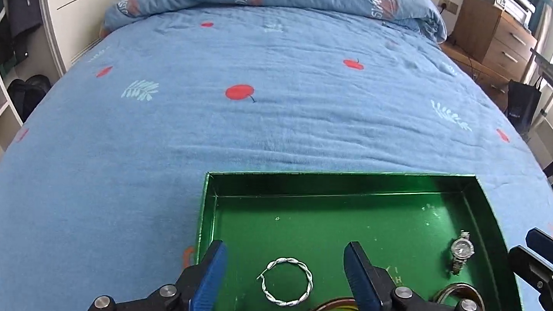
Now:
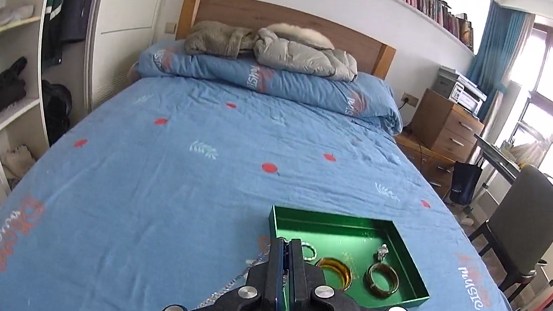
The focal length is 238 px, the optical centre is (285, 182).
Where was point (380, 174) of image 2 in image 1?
[435, 88]
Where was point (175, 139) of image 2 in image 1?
[109, 89]
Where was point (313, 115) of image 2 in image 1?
[327, 18]
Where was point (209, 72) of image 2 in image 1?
out of view
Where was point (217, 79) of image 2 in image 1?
[199, 5]
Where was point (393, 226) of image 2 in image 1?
[478, 186]
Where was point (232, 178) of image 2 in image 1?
[165, 124]
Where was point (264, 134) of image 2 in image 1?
[246, 46]
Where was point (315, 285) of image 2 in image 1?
on the gripper
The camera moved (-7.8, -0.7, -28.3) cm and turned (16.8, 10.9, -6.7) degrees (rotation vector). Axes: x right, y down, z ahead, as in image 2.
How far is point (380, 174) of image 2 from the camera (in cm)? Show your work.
In image 1: (435, 88)
Lens distortion: too large to triangulate
Depth ≈ 80.6 cm
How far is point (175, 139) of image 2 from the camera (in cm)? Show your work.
In image 1: (109, 89)
Lens distortion: too large to triangulate
Depth ≈ 59.5 cm
